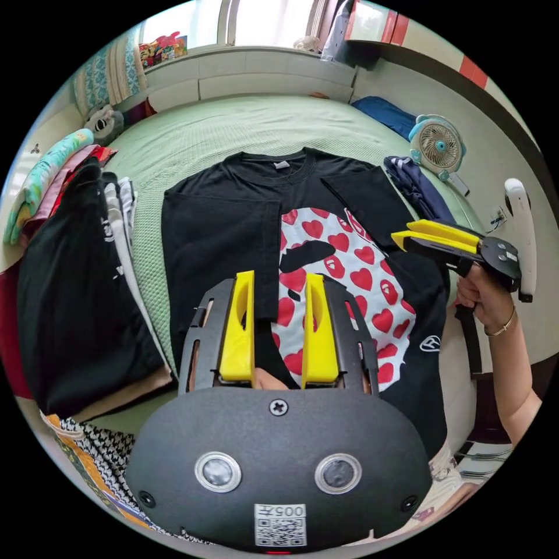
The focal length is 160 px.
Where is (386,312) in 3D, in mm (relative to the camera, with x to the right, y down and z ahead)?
(162, 47, 223)

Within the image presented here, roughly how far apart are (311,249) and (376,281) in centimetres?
11.8

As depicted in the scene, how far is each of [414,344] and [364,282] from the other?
0.151 meters

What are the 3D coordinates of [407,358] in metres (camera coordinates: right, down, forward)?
(0.213, 0.129, 0.211)

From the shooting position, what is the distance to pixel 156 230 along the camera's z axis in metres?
0.226

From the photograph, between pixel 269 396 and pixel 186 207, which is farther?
pixel 186 207

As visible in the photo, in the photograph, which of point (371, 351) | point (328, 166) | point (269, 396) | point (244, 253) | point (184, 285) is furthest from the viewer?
point (328, 166)

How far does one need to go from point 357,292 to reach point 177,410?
243mm

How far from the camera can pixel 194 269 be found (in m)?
0.214

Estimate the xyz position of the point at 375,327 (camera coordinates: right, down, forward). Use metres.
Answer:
(0.139, 0.066, 0.216)

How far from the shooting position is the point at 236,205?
0.260m

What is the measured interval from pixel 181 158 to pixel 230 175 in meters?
0.190

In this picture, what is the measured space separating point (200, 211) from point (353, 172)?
354 mm

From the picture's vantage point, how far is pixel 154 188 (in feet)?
0.848

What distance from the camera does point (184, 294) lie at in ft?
0.657

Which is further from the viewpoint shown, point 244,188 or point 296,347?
point 244,188

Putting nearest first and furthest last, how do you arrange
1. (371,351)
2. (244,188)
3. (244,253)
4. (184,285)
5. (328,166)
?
(371,351)
(184,285)
(244,253)
(244,188)
(328,166)

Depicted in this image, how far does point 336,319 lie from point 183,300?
0.652 feet

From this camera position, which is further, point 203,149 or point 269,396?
point 203,149

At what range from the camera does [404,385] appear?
0.617 ft

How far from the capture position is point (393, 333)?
22.0 centimetres

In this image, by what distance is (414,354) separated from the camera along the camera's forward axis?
8.34 inches

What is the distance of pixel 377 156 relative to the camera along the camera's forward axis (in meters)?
0.394
